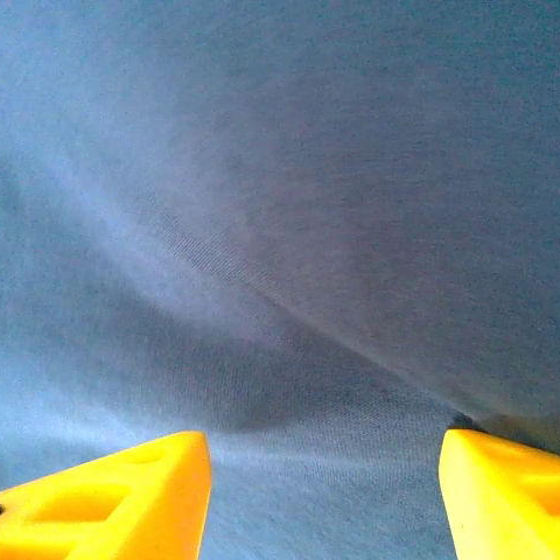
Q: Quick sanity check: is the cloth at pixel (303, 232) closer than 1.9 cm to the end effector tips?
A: no
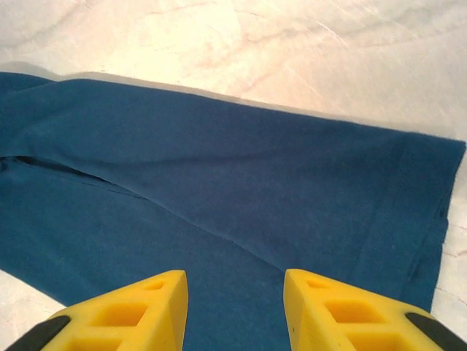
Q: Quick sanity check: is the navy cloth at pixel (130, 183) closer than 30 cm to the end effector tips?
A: yes
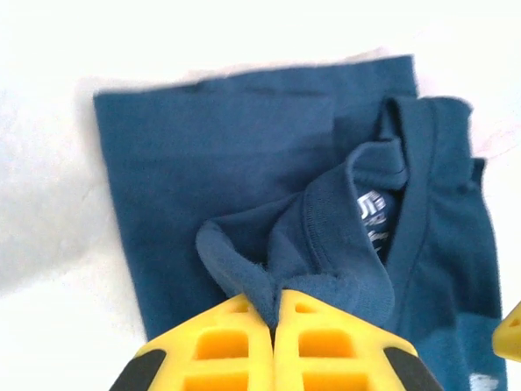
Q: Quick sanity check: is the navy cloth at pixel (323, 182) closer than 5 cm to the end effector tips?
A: no
